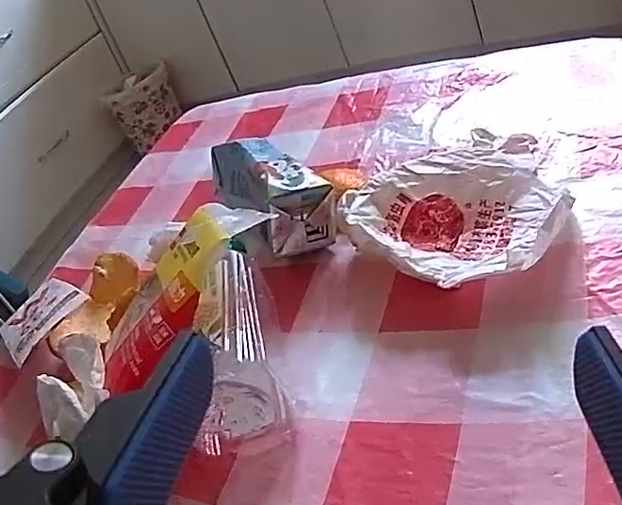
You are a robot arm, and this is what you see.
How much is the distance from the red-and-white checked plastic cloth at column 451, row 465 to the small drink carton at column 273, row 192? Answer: 19 cm
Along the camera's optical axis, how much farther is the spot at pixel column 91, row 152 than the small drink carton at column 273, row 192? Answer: 127 cm
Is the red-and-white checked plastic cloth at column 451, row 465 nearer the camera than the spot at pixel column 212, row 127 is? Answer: yes
